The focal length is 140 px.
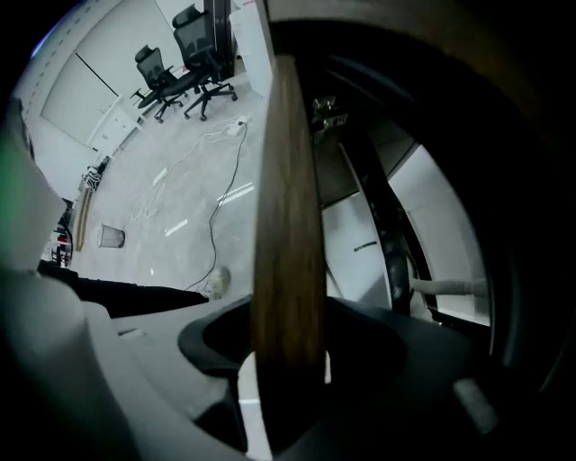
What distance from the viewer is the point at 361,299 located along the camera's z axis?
436 mm

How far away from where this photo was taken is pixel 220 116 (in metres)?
0.953

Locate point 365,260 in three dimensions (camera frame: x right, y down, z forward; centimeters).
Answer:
(27.8, 10.6, 45.9)

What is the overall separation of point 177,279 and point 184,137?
128.6 centimetres

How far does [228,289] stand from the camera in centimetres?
64.7

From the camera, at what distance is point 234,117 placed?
36.37 inches

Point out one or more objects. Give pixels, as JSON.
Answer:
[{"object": "cabinet door", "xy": [286, 179]}, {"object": "white pipe", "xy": [450, 286]}]

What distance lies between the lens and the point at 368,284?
44.3 cm

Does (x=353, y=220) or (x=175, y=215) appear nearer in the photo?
(x=353, y=220)

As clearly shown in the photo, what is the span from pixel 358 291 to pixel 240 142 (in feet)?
3.692

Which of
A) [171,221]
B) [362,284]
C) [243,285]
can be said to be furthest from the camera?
[171,221]

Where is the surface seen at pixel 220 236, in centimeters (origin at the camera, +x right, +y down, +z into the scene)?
(-39.5, 2.5, 71.4)

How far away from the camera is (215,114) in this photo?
0.973 m

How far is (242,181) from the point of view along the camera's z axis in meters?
0.772

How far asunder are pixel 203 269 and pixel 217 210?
1.166 ft

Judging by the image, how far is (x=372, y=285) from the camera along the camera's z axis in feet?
1.448

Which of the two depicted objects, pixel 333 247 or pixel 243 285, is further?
pixel 243 285

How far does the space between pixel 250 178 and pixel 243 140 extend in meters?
0.370
